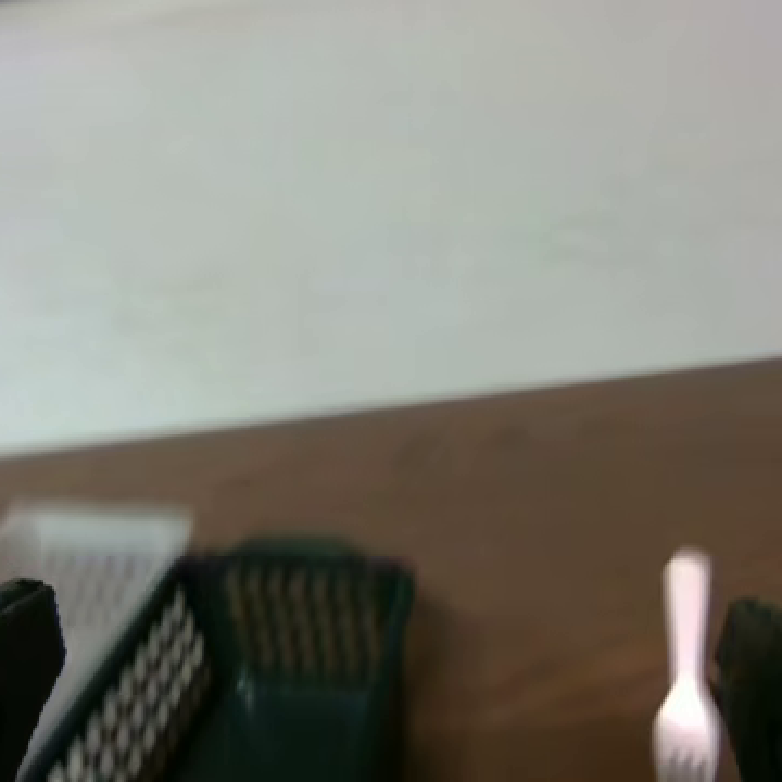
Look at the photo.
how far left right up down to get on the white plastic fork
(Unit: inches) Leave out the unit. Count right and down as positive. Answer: (+5.6, +8.2)
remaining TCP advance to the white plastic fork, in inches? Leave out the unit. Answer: 6.4
